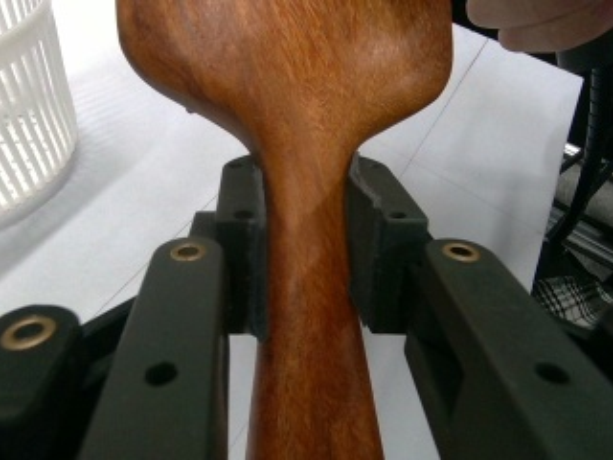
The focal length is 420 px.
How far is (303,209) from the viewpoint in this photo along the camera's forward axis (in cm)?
9.7

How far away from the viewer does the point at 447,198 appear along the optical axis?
312mm

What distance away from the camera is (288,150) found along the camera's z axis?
9.8cm

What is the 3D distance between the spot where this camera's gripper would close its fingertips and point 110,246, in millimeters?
159

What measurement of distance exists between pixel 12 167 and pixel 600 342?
0.242m

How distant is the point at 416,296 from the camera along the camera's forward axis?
85 mm

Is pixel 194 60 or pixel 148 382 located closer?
pixel 148 382

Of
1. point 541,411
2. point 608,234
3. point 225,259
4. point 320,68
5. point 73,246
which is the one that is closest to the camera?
point 541,411

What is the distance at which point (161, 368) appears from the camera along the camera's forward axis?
0.053m

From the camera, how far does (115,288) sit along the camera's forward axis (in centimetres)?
21.3

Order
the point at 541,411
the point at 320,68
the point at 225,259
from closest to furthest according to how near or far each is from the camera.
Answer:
the point at 541,411
the point at 225,259
the point at 320,68

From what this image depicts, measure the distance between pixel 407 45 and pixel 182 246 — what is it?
0.072m

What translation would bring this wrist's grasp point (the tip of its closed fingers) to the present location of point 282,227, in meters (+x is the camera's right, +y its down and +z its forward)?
(-0.002, 0.004, -0.011)

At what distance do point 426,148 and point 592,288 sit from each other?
0.557ft

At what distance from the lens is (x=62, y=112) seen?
0.223 meters

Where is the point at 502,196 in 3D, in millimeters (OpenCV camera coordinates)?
(148, -25, 327)

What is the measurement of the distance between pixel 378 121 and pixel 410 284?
41 millimetres

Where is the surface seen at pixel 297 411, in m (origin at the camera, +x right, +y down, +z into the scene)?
(-0.002, 0.036, 0.082)

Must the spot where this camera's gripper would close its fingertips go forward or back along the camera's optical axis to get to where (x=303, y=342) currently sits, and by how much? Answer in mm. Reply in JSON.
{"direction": "back", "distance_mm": 19}

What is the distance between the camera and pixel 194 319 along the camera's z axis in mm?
60

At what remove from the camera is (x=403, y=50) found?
10.3 cm

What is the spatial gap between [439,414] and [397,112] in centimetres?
6.8

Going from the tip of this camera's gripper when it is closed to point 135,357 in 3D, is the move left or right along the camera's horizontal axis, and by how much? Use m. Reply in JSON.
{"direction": "left", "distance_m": 0.019}

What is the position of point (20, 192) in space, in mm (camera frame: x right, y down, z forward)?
(-155, -20, 213)

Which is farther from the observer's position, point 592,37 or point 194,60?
point 592,37

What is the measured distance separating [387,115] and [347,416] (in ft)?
0.226

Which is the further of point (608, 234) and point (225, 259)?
point (608, 234)
